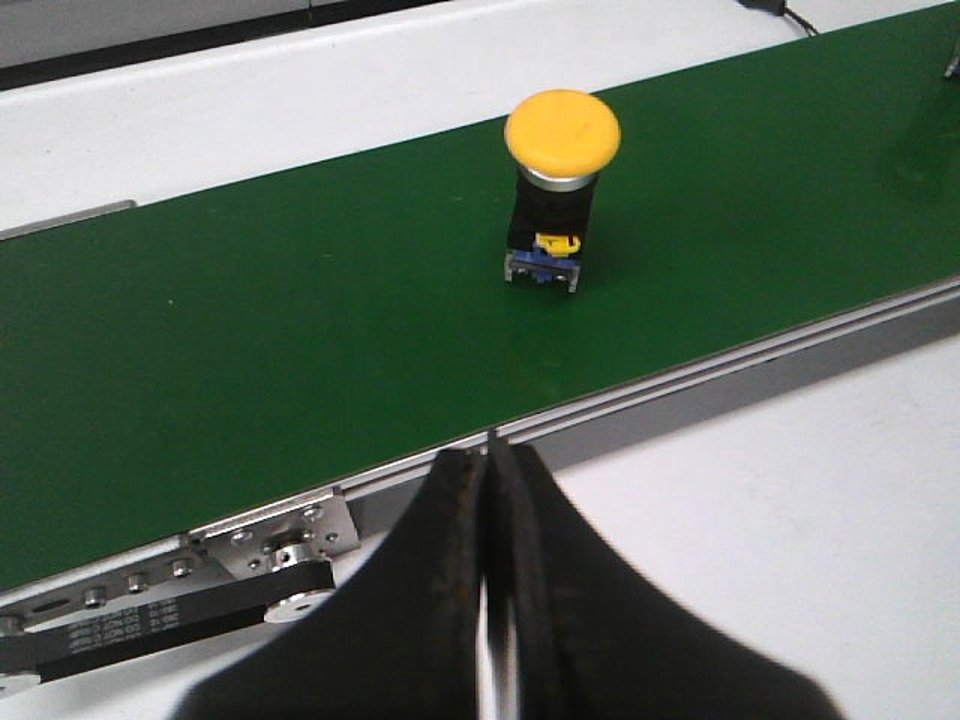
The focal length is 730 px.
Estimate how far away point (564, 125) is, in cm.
23.6
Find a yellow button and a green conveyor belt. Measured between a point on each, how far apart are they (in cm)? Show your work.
Yellow button: pixel (561, 134), depth ≈ 23.4 cm
Green conveyor belt: pixel (218, 351), depth ≈ 28.7 cm
Difference across the image ≈ 14.6 cm
Depth difference = 28.7 - 23.4 = 5.3 cm
Straight-line distance = √(difference across the image² + depth difference²) = √(14.6² + 5.3²) = 15.5 cm
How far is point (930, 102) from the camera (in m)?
0.35
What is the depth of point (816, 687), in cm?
5.9
